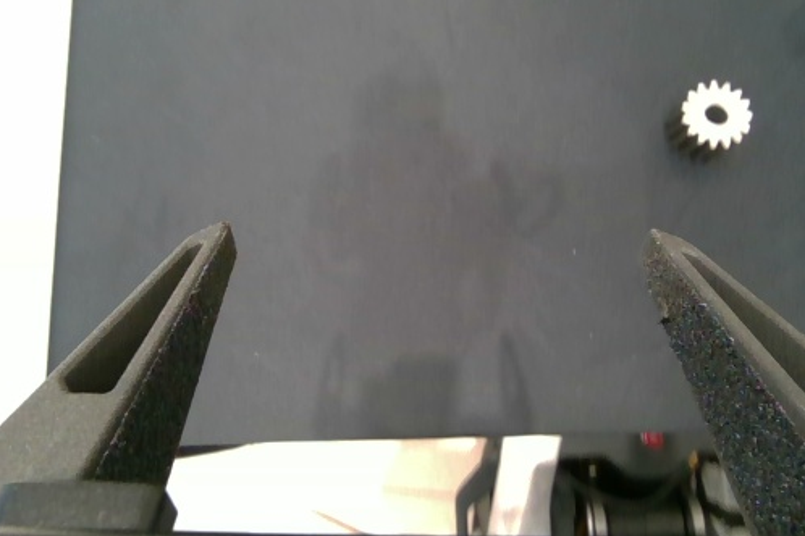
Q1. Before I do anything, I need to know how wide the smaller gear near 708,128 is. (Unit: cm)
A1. Around 4.2 centimetres, I'd say.

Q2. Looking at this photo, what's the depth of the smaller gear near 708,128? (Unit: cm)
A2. The camera is 32.7 centimetres from the smaller gear near 708,128.

